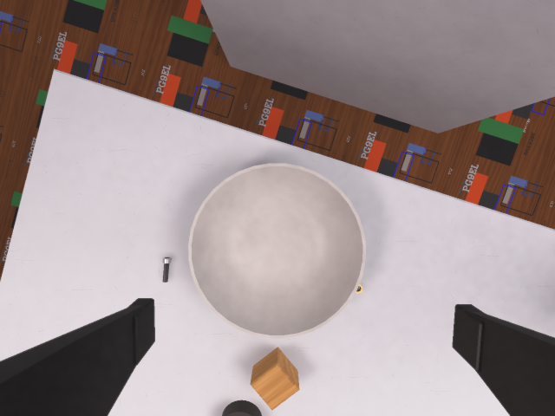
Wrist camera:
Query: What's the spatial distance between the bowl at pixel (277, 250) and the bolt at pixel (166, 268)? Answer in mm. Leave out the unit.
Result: 122
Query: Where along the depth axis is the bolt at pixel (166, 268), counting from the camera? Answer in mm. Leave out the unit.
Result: 351
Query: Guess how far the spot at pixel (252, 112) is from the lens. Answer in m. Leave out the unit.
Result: 1.073
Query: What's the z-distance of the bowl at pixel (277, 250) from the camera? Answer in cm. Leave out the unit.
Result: 35.1
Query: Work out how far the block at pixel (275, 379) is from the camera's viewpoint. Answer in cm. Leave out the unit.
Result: 32.9
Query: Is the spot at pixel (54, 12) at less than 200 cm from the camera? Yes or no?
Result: Yes
